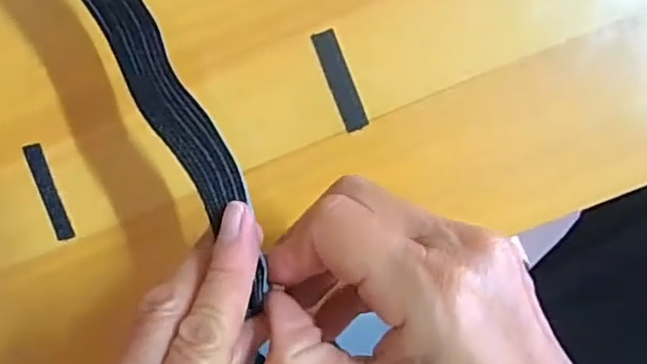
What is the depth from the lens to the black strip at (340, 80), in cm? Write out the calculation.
Edge pixels: (320, 31), (359, 130)
Physical size across the view ≈ 4.9 cm
Size in the image = √((359 − 320)² + (130 − 31)²) = 106 px
Focal length ≈ 630 px
Depth = focal length × physical size / size in the image = 630 × 4.9 / 106 = 29.1 cm
